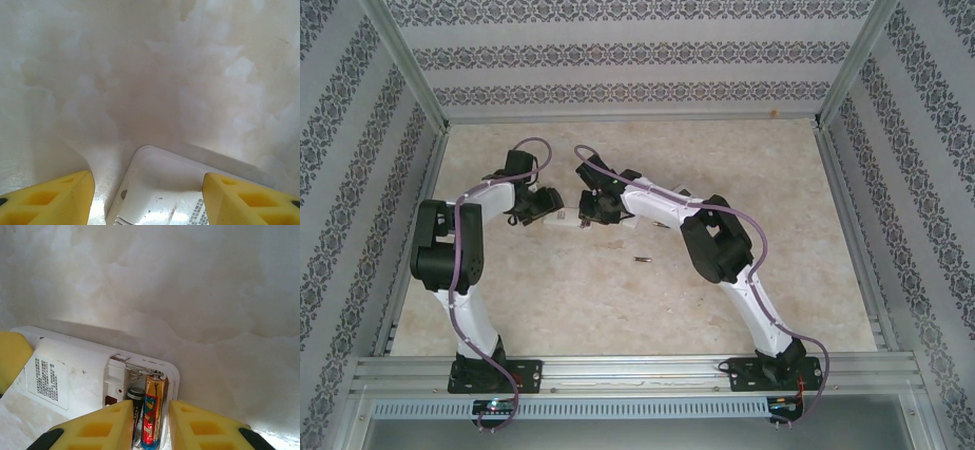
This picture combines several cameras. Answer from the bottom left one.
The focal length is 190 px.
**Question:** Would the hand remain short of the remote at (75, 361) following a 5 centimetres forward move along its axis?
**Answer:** Nope

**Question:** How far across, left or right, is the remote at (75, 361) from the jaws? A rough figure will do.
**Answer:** Around 4 centimetres left.

